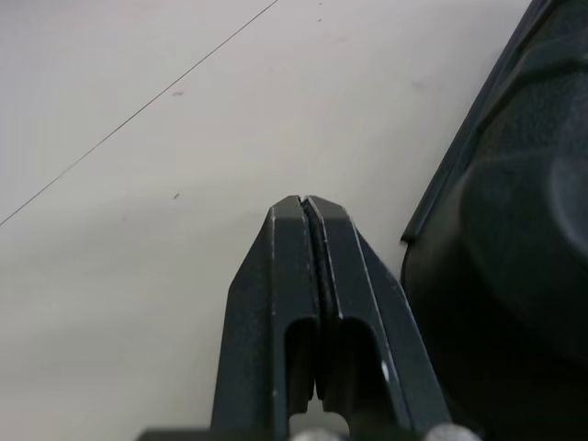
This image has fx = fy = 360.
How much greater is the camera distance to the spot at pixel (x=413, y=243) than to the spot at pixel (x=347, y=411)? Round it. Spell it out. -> three centimetres
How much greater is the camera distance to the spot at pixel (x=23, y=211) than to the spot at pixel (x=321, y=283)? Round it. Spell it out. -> ten centimetres
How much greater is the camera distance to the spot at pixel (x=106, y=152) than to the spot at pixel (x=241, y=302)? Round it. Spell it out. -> twelve centimetres
